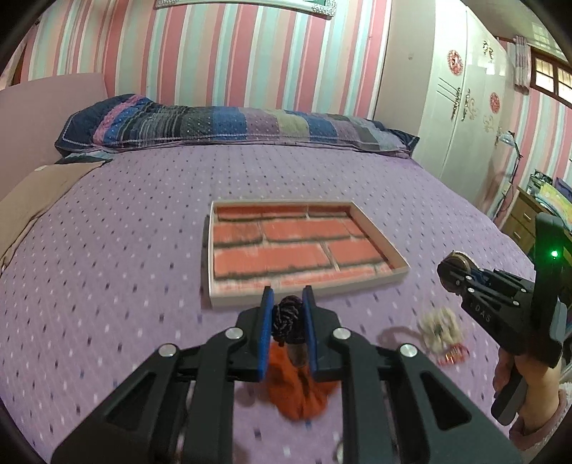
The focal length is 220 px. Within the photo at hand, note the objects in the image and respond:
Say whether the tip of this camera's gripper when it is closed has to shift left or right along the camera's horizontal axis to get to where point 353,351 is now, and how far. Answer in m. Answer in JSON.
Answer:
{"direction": "right", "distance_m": 0.022}

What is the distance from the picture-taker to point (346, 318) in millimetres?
286

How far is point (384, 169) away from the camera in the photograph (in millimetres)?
954

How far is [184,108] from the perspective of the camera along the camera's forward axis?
1162 millimetres

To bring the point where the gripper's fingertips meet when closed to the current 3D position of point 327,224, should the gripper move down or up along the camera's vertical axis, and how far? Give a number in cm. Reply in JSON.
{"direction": "up", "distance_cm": 5.7}

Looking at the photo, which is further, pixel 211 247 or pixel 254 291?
pixel 211 247

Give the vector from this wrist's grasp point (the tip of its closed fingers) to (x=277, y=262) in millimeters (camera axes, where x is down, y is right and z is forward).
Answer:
(13, -14, 235)

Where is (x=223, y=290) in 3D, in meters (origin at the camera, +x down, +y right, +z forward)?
(0.081, -0.090, 0.304)

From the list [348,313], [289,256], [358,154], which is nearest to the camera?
[348,313]

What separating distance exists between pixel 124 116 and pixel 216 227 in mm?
1087

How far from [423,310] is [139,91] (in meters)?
1.974

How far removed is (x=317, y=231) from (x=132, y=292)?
0.367 metres

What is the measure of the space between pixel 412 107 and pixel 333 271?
60.11 inches

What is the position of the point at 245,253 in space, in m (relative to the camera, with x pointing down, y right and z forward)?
(0.033, -0.070, 0.374)

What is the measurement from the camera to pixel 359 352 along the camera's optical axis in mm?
62

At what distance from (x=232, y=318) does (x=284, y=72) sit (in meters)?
1.704

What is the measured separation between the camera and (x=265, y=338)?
0.248 feet

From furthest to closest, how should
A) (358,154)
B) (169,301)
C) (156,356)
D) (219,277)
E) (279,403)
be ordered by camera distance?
(358,154), (219,277), (169,301), (279,403), (156,356)

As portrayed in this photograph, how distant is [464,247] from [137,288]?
78.1 centimetres

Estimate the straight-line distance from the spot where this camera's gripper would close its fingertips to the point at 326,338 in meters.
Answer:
0.058

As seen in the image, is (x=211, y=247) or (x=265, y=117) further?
(x=265, y=117)

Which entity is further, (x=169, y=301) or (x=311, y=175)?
(x=311, y=175)

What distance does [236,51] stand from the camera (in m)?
1.155

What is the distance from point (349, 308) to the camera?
0.303 metres

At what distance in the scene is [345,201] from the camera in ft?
1.713

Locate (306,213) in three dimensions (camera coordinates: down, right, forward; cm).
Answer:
(-4.7, 4.7, 50.8)

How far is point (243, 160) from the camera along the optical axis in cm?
77.7
